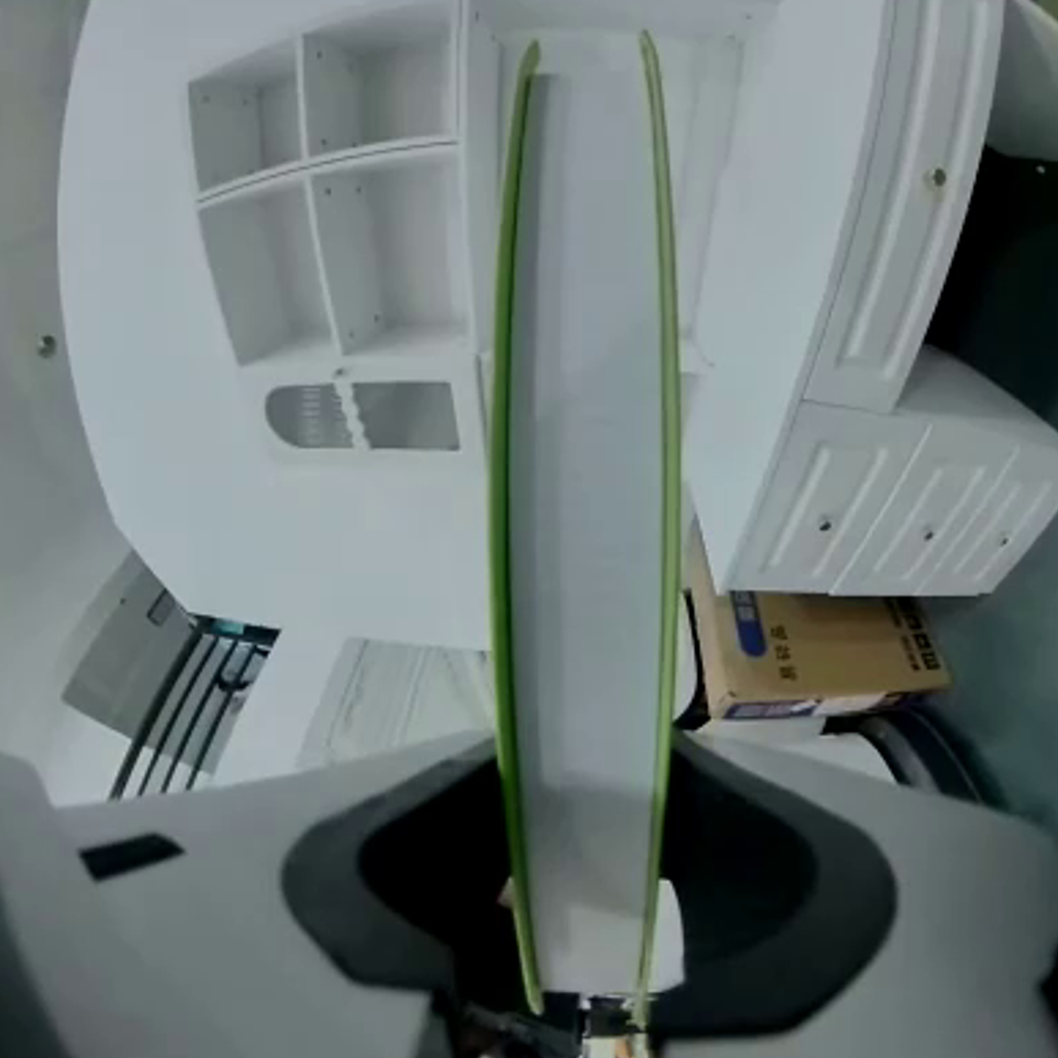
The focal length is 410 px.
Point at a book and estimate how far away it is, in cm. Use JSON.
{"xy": [583, 430], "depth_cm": 8.7}
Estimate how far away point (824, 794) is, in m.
0.06
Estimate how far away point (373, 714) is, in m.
2.77
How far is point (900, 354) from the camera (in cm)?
43.8
